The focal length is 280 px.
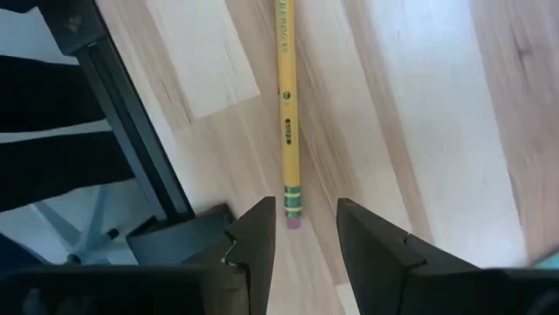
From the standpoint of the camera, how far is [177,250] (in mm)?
140

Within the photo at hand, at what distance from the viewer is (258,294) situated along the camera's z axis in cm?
6.8

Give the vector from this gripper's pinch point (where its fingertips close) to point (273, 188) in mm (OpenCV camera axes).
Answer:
(-14, -5, 26)

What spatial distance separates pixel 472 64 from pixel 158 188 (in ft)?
0.497

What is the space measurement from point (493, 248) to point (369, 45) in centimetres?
10.8

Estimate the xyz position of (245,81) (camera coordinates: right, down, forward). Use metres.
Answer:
(-0.015, -0.034, 0.124)

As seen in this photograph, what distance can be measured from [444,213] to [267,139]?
8.7 cm

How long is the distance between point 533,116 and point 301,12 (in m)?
0.102

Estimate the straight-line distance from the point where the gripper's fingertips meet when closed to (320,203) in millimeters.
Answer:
27

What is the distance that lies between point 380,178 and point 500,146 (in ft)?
0.164

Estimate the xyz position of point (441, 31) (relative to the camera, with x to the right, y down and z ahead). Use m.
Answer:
(0.063, -0.050, 0.109)

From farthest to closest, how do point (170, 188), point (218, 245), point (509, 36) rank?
point (170, 188)
point (509, 36)
point (218, 245)

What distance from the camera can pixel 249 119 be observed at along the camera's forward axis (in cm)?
12.8

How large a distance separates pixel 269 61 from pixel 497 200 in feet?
0.382

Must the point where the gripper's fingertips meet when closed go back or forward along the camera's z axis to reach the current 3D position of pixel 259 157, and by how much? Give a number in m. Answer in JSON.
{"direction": "forward", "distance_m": 0.023}

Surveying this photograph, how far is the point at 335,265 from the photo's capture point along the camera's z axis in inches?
5.60

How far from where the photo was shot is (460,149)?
0.120 m

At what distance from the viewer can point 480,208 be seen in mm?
125

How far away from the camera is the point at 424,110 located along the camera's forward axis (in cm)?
11.8

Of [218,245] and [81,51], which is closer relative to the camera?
[218,245]

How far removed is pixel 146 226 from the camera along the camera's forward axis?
0.490ft

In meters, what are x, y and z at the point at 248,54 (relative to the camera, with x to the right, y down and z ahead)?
(-0.014, -0.045, 0.121)

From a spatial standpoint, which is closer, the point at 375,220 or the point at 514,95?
the point at 375,220

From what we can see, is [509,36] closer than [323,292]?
Yes

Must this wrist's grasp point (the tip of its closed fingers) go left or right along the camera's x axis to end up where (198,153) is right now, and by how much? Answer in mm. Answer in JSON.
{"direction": "left", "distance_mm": 50}

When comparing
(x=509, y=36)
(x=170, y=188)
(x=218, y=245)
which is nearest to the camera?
(x=218, y=245)

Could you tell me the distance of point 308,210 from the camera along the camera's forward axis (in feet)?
0.447
